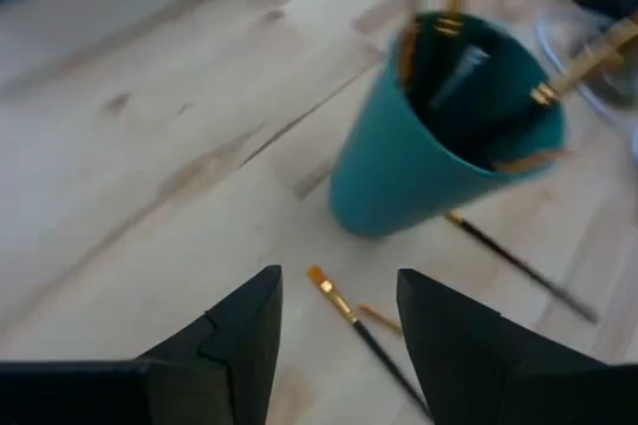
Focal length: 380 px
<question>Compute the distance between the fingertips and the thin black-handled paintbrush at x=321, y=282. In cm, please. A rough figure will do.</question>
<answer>13</answer>
